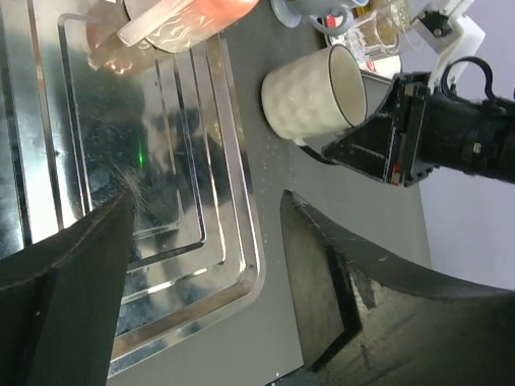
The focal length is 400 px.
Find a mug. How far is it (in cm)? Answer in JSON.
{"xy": [312, 97], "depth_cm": 38.9}
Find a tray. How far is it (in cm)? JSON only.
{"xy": [48, 134], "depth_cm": 27.6}
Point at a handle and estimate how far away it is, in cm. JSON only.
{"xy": [138, 28], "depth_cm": 29.7}
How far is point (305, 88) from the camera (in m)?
0.39
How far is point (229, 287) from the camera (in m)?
0.37
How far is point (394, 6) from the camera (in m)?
0.64
